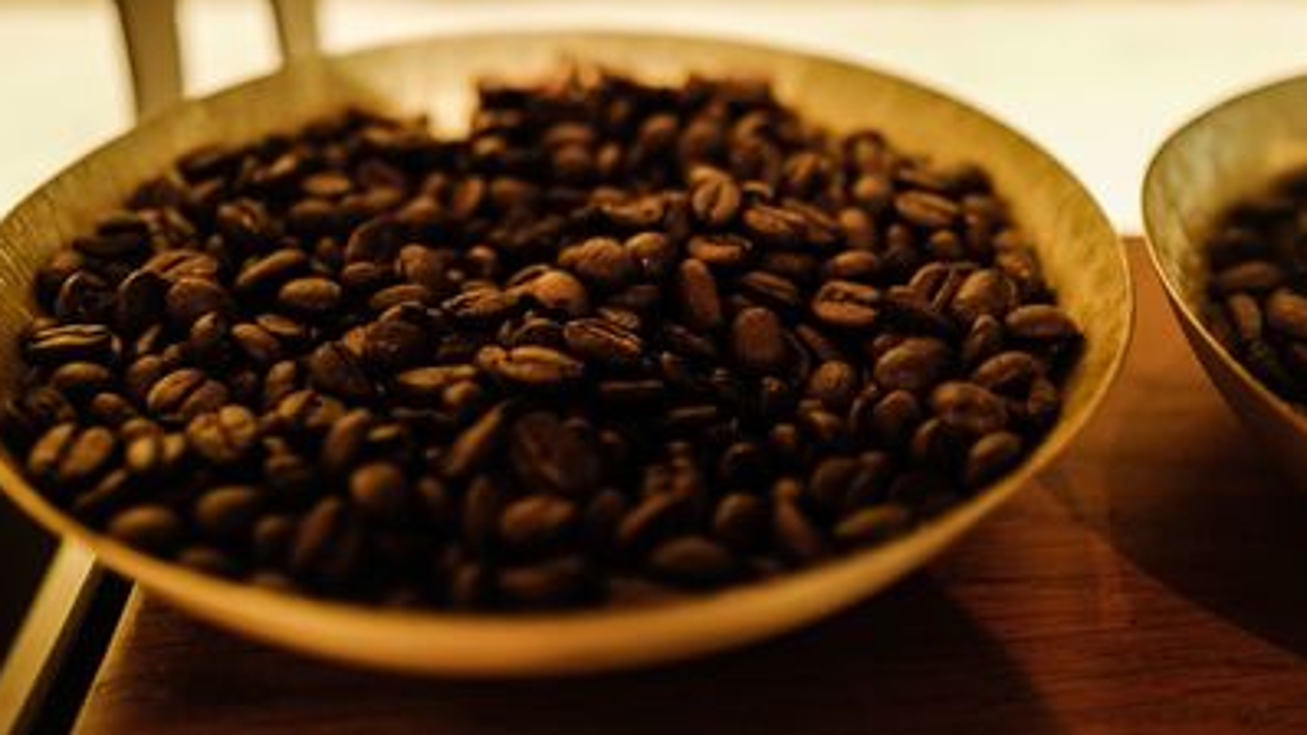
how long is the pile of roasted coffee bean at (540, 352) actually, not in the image About 13.7 centimetres.
